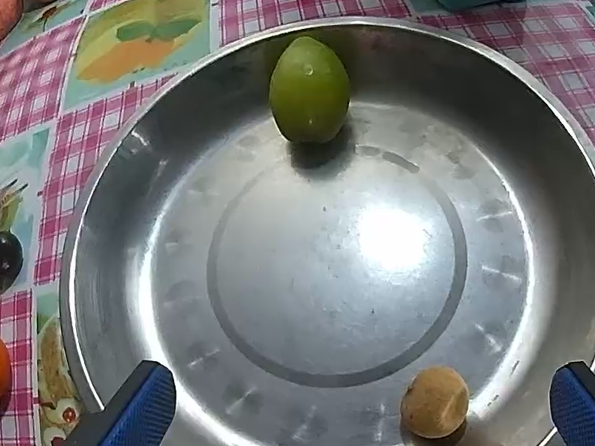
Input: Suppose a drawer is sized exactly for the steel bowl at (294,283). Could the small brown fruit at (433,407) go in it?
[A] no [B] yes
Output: B
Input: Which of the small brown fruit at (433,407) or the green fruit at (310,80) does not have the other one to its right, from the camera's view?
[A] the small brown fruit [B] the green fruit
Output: A
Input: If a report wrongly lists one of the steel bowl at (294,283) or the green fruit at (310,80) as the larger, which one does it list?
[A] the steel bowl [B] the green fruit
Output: B
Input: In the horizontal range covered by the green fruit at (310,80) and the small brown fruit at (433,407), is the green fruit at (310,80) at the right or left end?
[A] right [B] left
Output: B
